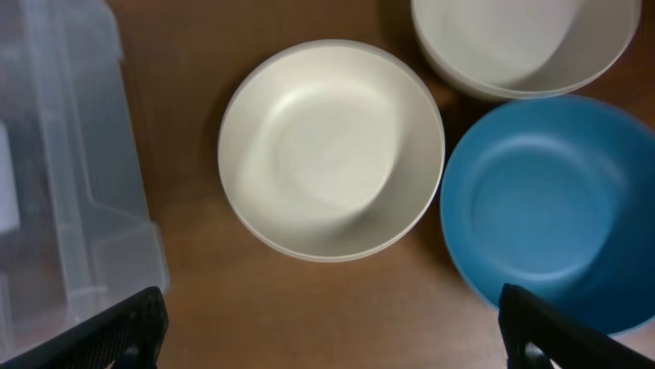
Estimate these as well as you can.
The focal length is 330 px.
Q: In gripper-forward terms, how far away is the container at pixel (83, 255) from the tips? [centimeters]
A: 10.8 cm
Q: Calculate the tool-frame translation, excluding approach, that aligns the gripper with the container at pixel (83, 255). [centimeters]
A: 16.2 cm to the left; 6.5 cm down
